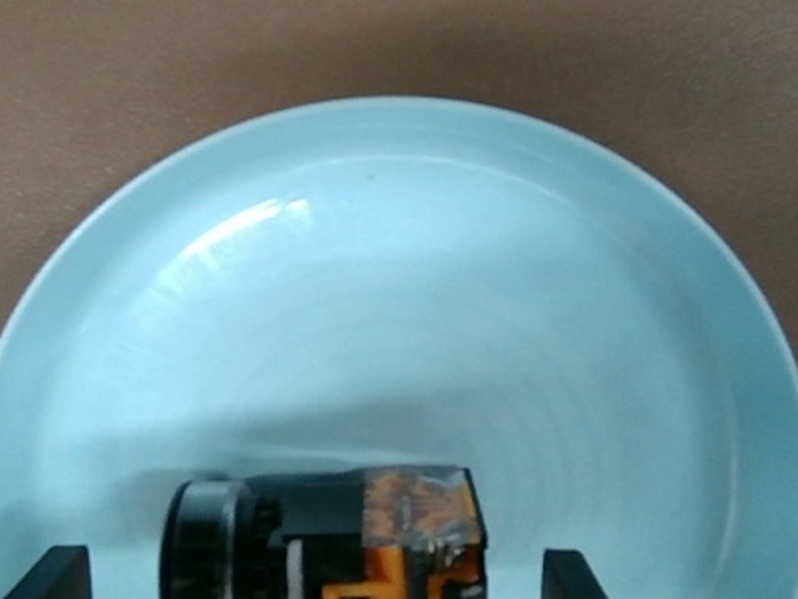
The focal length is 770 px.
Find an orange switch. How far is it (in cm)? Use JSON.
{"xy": [328, 572], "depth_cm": 15.1}
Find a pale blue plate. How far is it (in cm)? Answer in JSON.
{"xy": [615, 271], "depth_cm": 16.7}
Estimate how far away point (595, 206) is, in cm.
16.1
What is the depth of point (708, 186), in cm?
17.1
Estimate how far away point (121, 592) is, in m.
0.184
